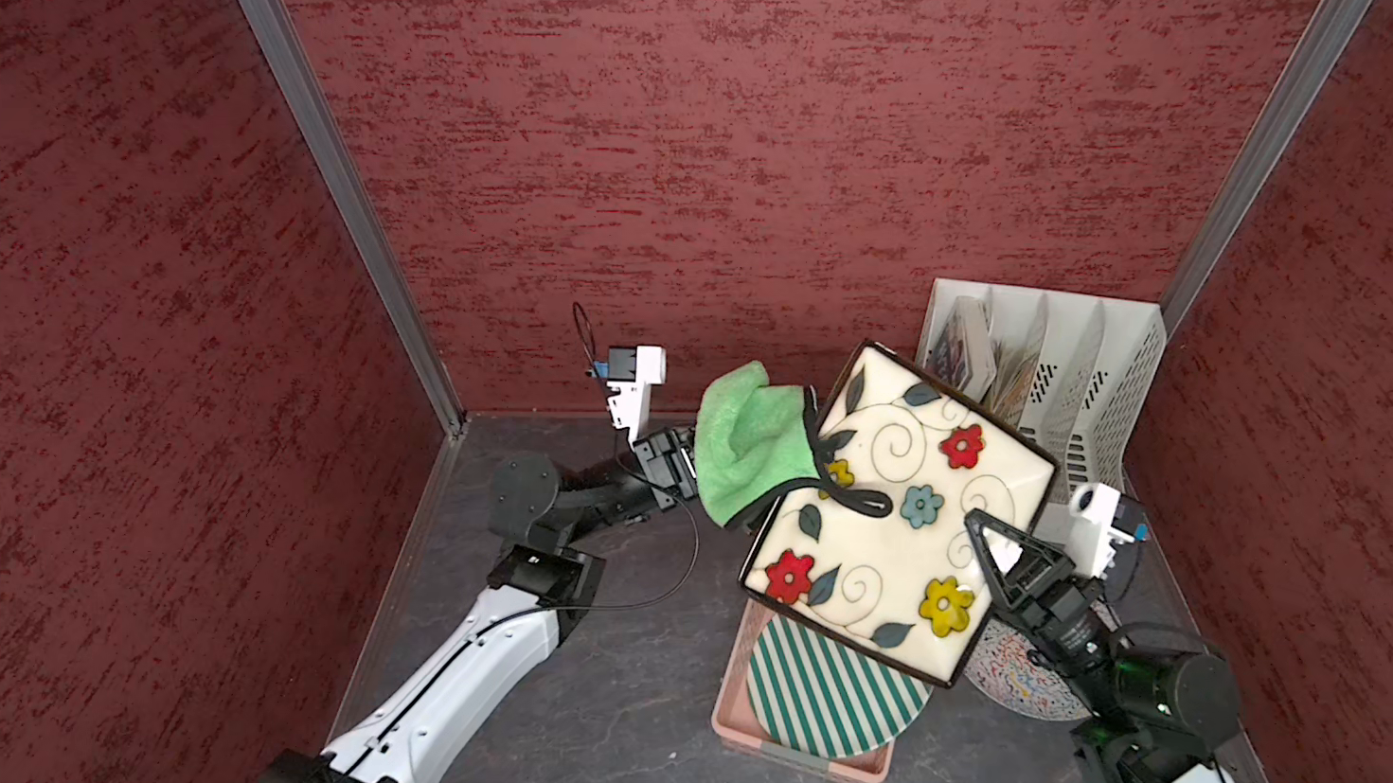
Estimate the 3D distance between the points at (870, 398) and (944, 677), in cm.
23.4
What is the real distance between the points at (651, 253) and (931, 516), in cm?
66.1
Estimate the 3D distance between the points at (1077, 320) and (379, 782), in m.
1.060
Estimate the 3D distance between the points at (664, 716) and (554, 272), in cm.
66.7
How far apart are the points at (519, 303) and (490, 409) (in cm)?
25.4
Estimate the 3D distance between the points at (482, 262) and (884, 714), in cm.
85.2
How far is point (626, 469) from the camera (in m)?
0.568
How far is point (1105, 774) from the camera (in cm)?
54.8
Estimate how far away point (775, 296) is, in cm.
107.2
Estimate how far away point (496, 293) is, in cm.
107.4
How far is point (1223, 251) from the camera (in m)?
0.978
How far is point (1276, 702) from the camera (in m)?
0.879
